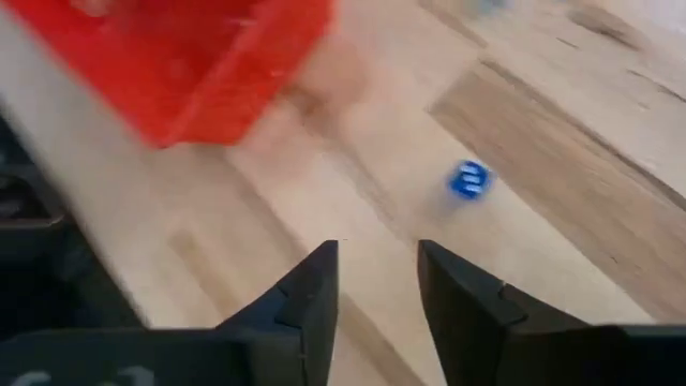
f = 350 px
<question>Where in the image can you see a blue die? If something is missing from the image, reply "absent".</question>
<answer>(470, 179)</answer>
